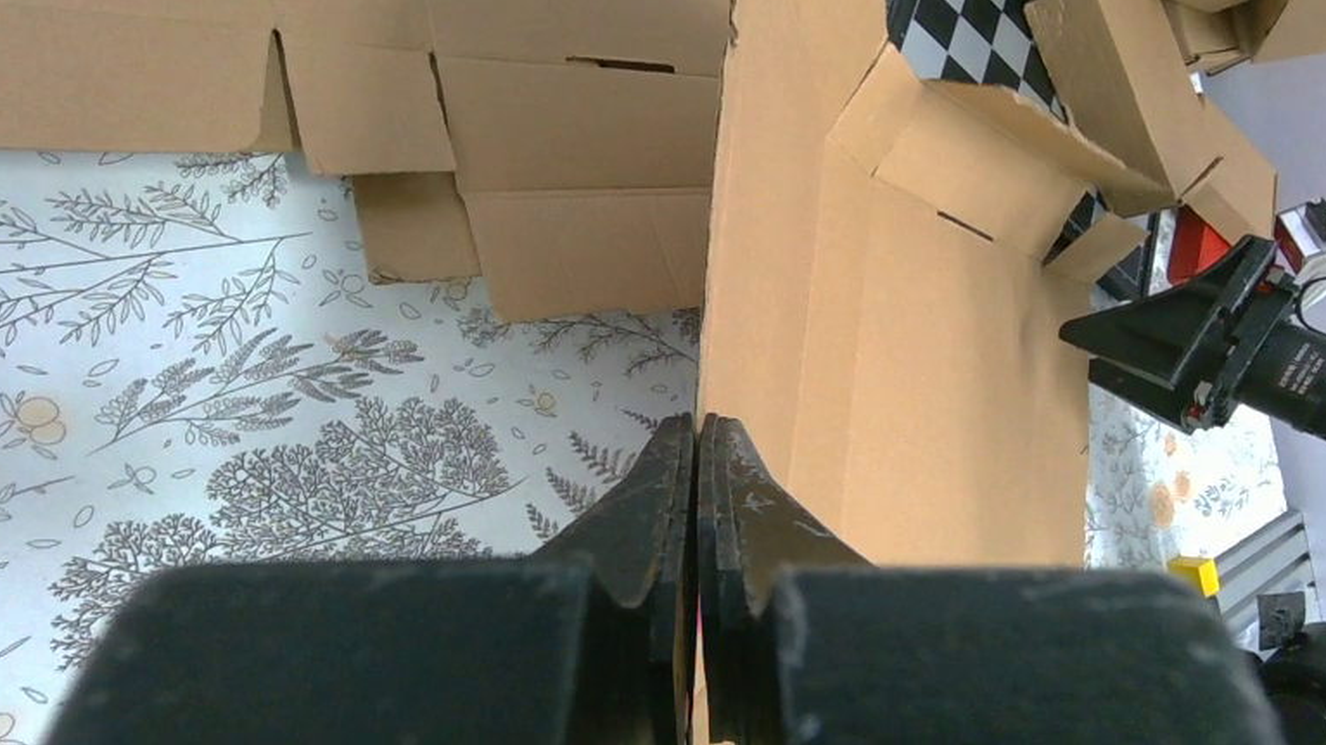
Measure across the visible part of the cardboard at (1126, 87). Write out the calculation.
Actual span ≈ 9.5 cm
Edges: (1071, 113), (1181, 63)
Span in the image = √((1181 − 1071)² + (113 − 63)²) = 121 px
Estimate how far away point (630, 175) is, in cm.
35.1
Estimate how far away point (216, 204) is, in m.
0.278
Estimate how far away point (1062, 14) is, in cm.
53.2
